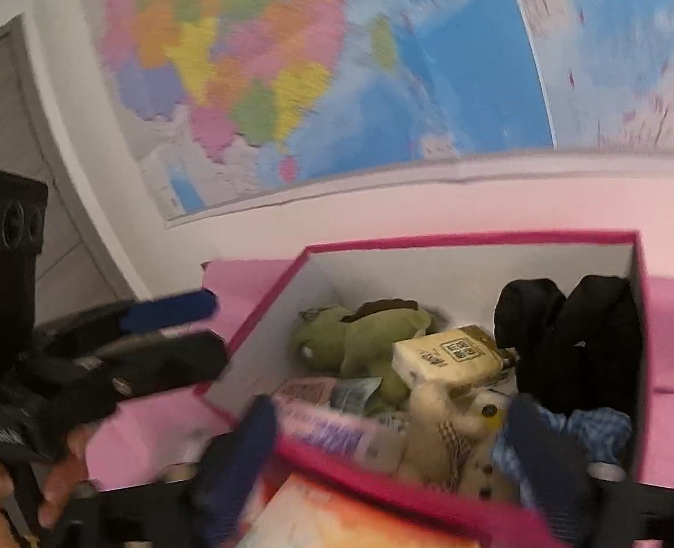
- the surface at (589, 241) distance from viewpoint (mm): 188
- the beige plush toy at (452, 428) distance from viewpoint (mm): 184
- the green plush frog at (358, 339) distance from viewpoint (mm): 277
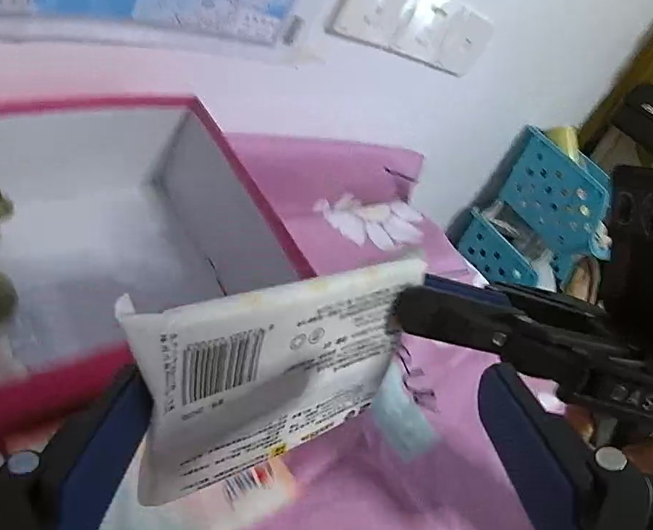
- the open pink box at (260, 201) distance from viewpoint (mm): 283
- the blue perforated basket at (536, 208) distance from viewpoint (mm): 809
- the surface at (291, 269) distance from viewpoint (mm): 271
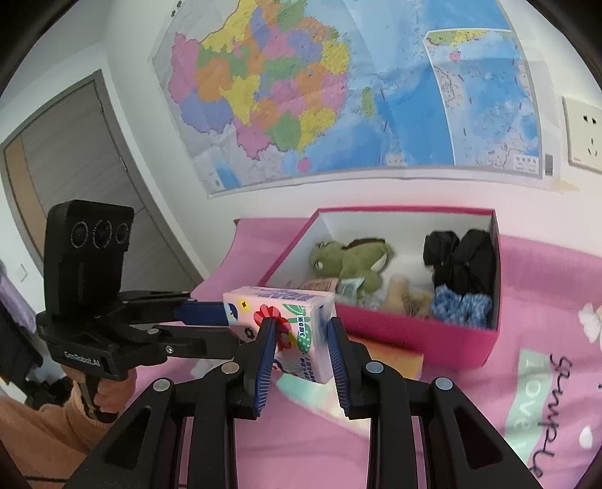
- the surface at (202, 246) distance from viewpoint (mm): 1197
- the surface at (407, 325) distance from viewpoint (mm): 180
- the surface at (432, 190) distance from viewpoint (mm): 289
